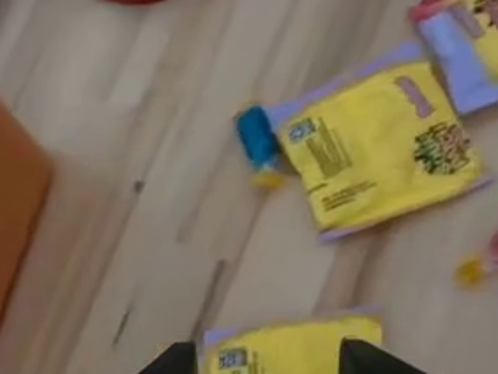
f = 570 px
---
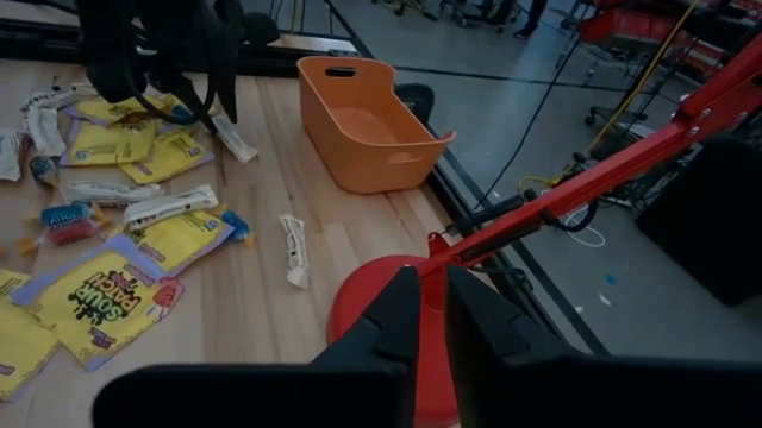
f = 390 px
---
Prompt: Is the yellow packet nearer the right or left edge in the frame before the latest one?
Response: Right.

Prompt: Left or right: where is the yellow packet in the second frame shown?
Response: Left.

